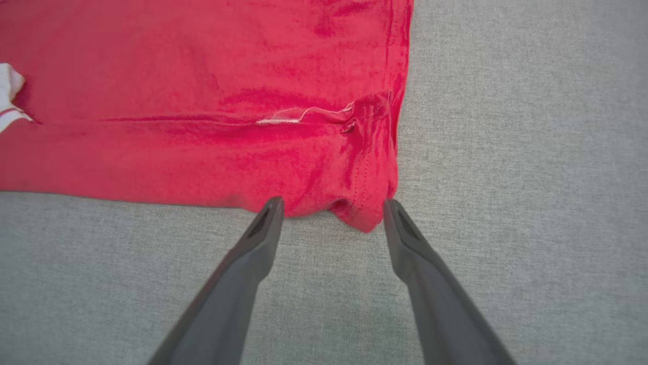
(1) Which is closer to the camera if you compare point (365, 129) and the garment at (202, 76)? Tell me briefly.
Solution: Of the garment at (202, 76) and point (365, 129), the one nearer the lens is point (365, 129).
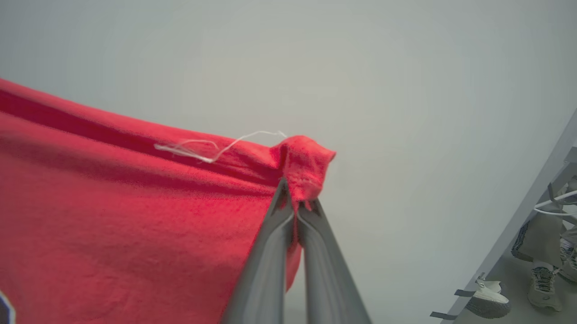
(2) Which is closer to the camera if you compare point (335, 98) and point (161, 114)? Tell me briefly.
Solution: Of point (161, 114) and point (335, 98), the one nearer the lens is point (335, 98).
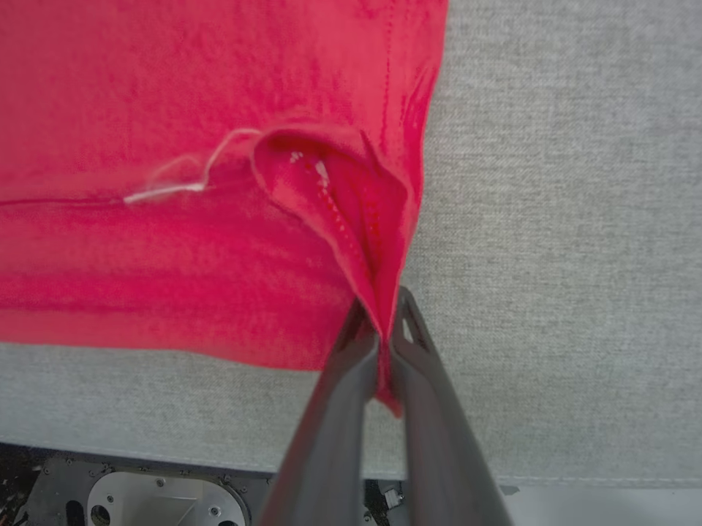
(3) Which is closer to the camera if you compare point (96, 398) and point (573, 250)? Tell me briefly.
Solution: Of point (573, 250) and point (96, 398), the one nearer the lens is point (573, 250).
